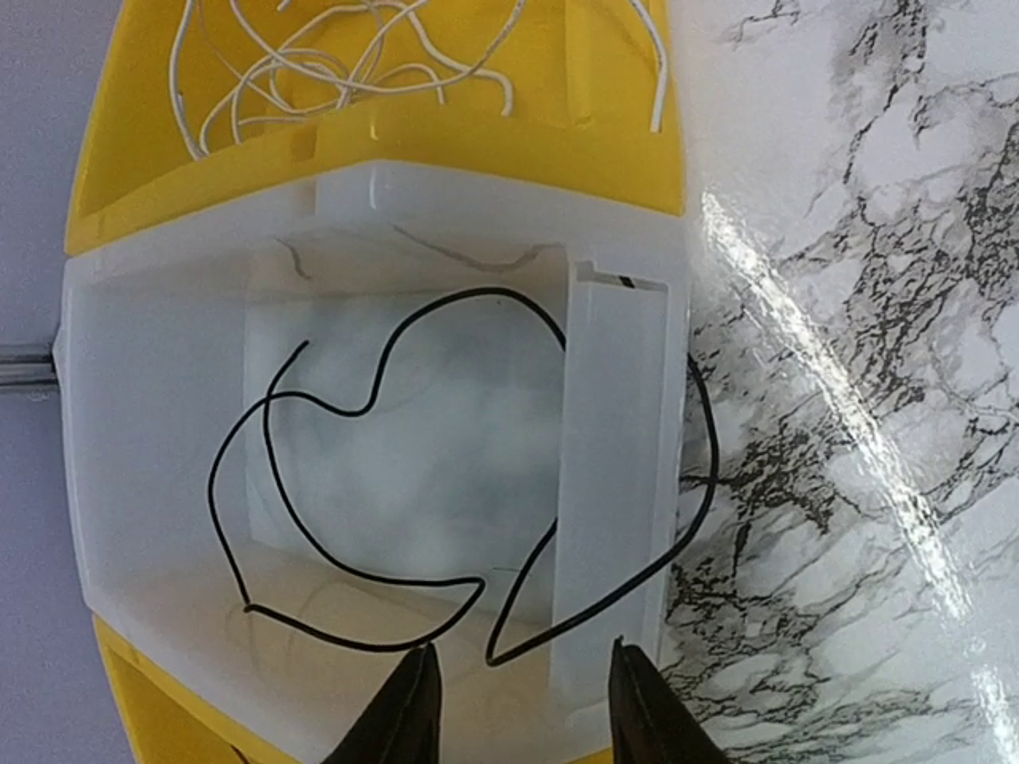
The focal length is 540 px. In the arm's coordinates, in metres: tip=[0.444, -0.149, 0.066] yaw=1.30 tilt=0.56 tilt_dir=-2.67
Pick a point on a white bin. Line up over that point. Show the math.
White bin: pixel (623, 398)
Where the gripper would land: (549, 641)
Offset right in the picture ≈ 0.013 m
Offset up in the picture ≈ 0.051 m
Picture right, in the arm's axes = (cos(yaw), sin(yaw)) = (cos(1.30), sin(1.30)) = (0.267, 0.964)
Picture up, in the arm's axes = (-sin(yaw), cos(yaw)) = (-0.964, 0.267)
Move = offset right × picture right + offset up × picture up = 0.013 × (0.267, 0.964) + 0.051 × (-0.964, 0.267) = (-0.046, 0.026) m
Goal = tip + move = (0.444, -0.149) + (-0.046, 0.026) = (0.398, -0.123) m
Distance to move = √((-0.046)² + 0.026²) = 0.053 m
Lined up before moving (within 0.02 m)? 0.053 ≥ 0.02, so no
